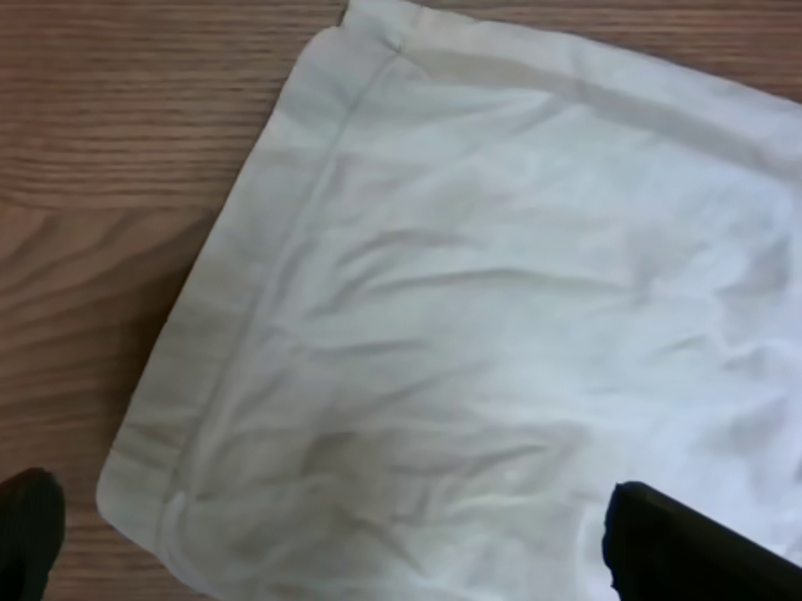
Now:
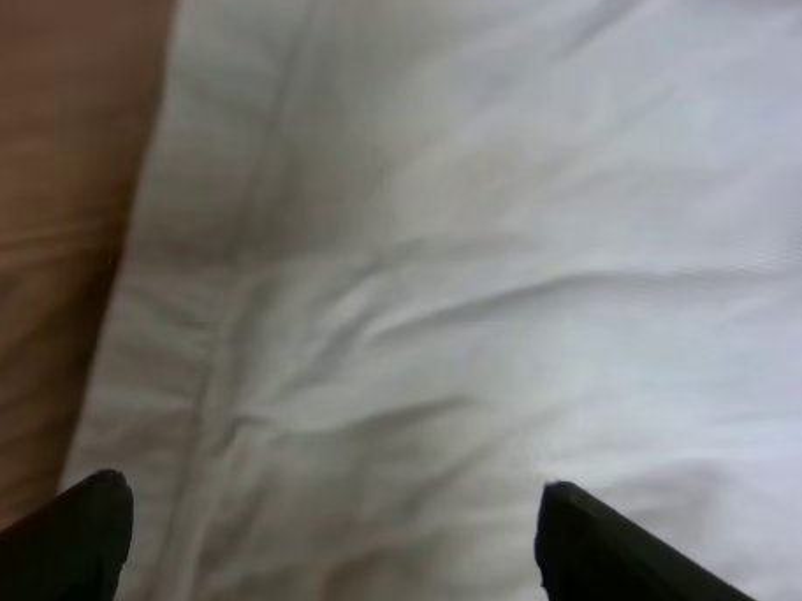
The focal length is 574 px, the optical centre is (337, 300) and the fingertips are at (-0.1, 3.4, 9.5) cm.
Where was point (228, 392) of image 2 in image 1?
[271, 308]
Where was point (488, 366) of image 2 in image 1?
[439, 322]
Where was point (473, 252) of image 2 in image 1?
[442, 243]
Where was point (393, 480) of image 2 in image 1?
[365, 390]
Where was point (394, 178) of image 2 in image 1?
[401, 189]
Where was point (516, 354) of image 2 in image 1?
[458, 317]
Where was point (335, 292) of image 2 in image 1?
[351, 255]
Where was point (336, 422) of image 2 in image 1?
[337, 344]
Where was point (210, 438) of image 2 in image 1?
[253, 335]
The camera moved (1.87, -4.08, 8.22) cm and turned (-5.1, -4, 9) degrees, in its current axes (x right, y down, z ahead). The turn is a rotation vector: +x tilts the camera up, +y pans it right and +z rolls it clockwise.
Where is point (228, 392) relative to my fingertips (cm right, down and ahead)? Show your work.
Same point in image 1: (271, 308)
Lens distortion: small
Corrected for the turn = (271, 308) rotated by (5.1, 4, -9) degrees = (309, 264)
Parallax in y = 264 − 392 = -128 px
Pixels from centre = 264 − 300 = -36 px
Depth = (focal length × move down − pixels from centre × move ahead) / parallax = (574 × (-4.08) − (-36) × 8.22) / (-128) = (-2341.92 − (-295.92)) / (-128) = -2046 / (-128) = 16.0 cm
Right of the camera = (x − centre x) × depth / focal length = (228 − 337) × 16.0 / 574 = -3.0 cm
Down from the camera = (y − centre y) × depth / focal length = (392 − 300) × 16.0 / 574 = 2.6 cm
Offset = (right, down, depth) − fingertips = (-3.0, 2.6, 16.0) − (-0.1, 3.4, 9.5) = (-2.9, -0.8, 6.5) cm
Would closing now pinch that exact spot? no
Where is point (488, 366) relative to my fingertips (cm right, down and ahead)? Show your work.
Same point in image 1: (439, 322)
Lens distortion: small
Corrected for the turn = (439, 322) rotated by (5.1, 4, -9) degrees = (479, 251)
Parallax in y = 251 − 366 = -115 px
Pixels from centre = 251 − 300 = -49 px
Depth = (focal length × move down − pixels from centre × move ahead) / parallax = (574 × (-4.08) − (-49) × 8.22) / (-115) = (-2341.92 − (-402.78)) / (-115) = -1939.14 / (-115) = 16.9 cm
Right of the camera = (x − centre x) × depth / focal length = (488 − 337) × 16.9 / 574 = 4.4 cm
Down from the camera = (y − centre y) × depth / focal length = (366 − 300) × 16.9 / 574 = 1.9 cm
Offset = (right, down, depth) − fingertips = (4.4, 1.9, 16.9) − (-0.1, 3.4, 9.5) = (4.5, -1.5, 7.4) cm
Would closing now pinch that exact spot? no
